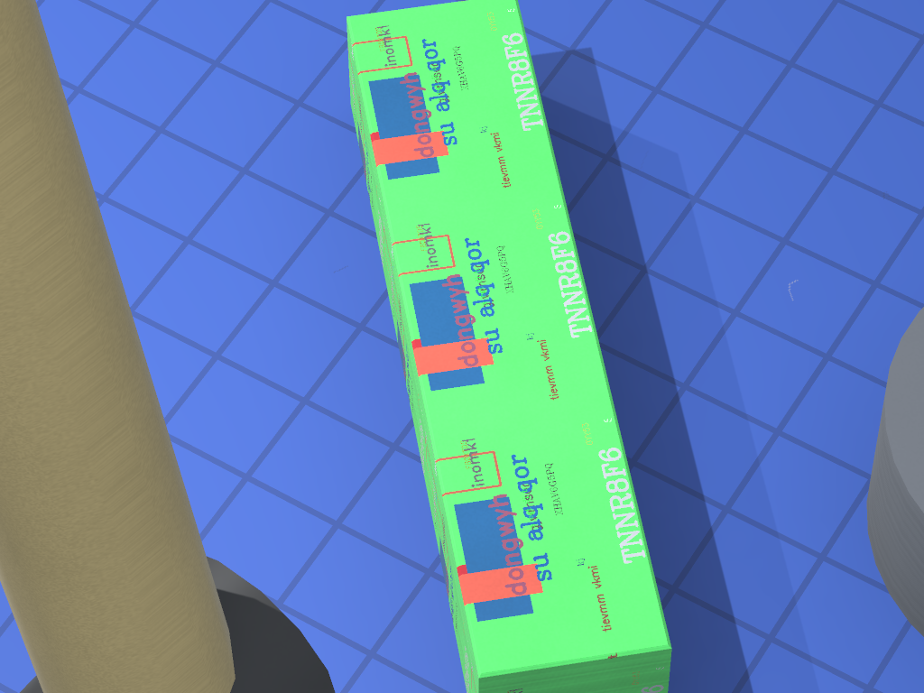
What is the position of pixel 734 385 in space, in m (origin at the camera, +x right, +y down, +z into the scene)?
(0.072, 0.010, 0.909)

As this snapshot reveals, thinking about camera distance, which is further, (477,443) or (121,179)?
(121,179)

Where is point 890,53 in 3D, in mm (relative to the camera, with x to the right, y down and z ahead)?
(120, -82, 973)

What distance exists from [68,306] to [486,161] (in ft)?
1.005

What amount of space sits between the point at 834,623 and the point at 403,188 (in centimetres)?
15.8

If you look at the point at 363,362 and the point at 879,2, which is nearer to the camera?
the point at 363,362

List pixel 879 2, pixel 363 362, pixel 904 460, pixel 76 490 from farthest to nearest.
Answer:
pixel 879 2, pixel 363 362, pixel 904 460, pixel 76 490

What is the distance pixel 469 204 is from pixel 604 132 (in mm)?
77

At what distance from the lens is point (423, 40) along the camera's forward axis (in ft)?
3.038

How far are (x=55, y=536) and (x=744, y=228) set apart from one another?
33.4cm

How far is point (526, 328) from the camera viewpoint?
872 millimetres

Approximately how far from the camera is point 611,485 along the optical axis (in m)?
0.846

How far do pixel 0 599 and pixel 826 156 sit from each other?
0.258m

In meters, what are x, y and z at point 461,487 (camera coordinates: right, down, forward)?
(0.000, 0.035, 0.845)

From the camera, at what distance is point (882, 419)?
2.795ft

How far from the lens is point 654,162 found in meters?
0.952

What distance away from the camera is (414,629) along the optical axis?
868 millimetres

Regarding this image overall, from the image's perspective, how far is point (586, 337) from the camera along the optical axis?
871 millimetres

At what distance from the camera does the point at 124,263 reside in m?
0.933

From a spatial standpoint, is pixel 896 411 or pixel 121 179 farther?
pixel 121 179

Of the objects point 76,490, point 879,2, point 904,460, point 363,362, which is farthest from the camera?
point 879,2

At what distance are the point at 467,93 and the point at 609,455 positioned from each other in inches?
4.69

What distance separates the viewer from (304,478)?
2.932 feet
